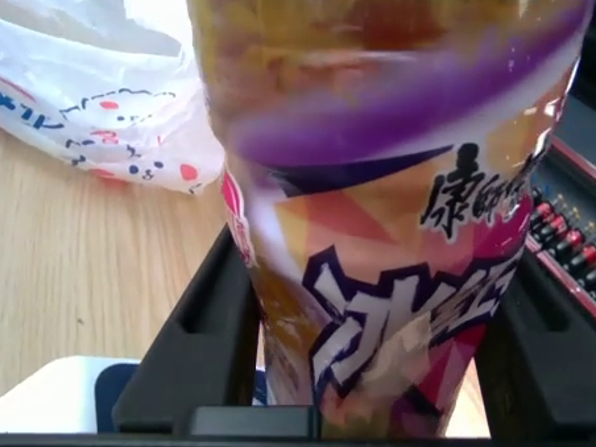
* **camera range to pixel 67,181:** 0.290 m
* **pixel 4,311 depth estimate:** 0.201 m
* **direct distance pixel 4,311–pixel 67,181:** 0.113 m
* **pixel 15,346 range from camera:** 0.194 m
